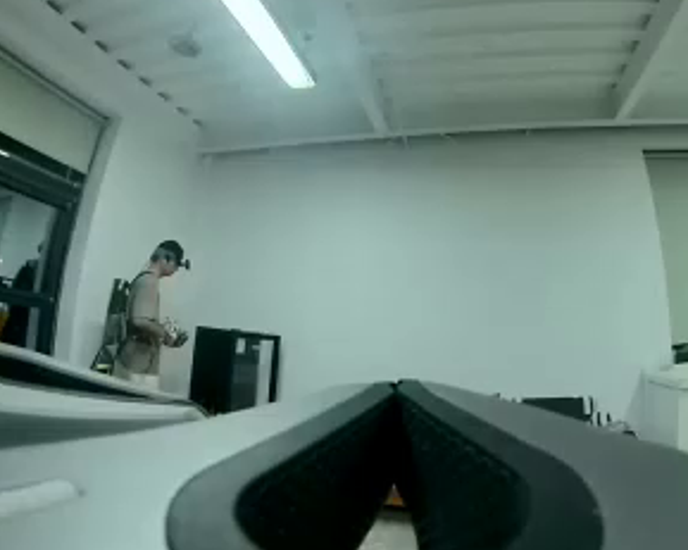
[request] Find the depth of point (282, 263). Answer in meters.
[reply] Approximately 2.955 meters.
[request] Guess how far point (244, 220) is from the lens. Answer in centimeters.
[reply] Approximately 316.2 centimeters.
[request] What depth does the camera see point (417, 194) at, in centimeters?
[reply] Approximately 264.1 centimeters.
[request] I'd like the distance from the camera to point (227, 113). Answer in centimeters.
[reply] Approximately 293.0 centimeters.
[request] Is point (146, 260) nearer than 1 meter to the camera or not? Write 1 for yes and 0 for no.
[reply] 0
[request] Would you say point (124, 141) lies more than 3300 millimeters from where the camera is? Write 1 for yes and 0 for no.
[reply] 0
